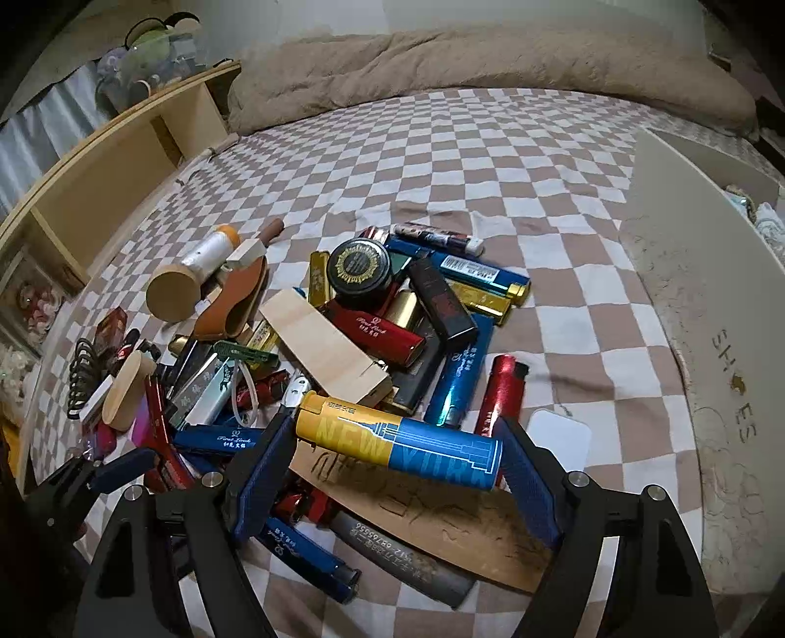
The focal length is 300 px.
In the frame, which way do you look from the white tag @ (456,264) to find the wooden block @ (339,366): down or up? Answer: Down.
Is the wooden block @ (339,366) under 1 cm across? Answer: No.
